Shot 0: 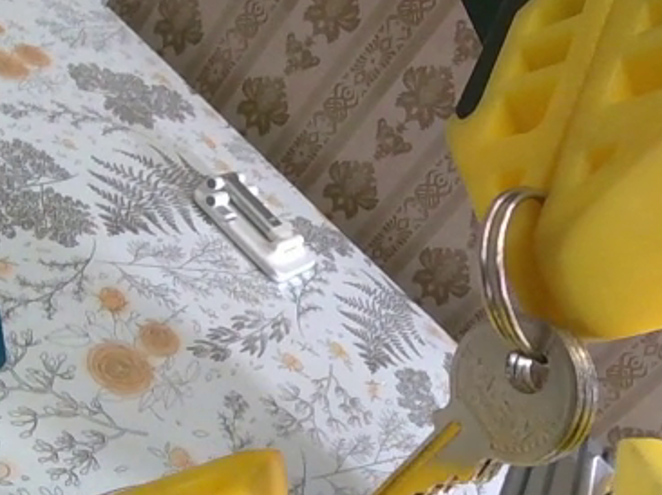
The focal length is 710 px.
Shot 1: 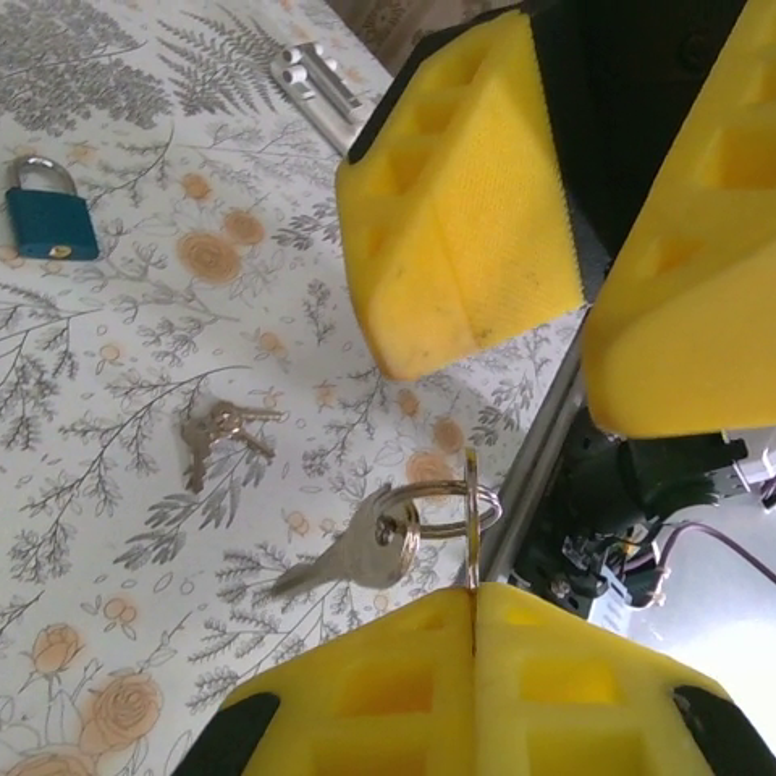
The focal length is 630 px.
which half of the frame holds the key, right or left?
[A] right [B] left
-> [B] left
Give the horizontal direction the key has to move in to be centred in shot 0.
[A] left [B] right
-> [A] left
